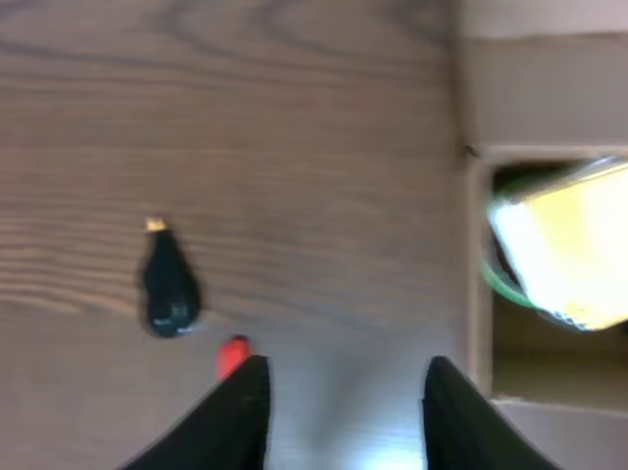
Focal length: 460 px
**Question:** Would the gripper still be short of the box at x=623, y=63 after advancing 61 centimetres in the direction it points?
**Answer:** No

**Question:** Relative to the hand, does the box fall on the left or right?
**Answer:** right

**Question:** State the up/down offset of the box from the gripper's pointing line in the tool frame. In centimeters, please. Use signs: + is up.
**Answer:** +3.2

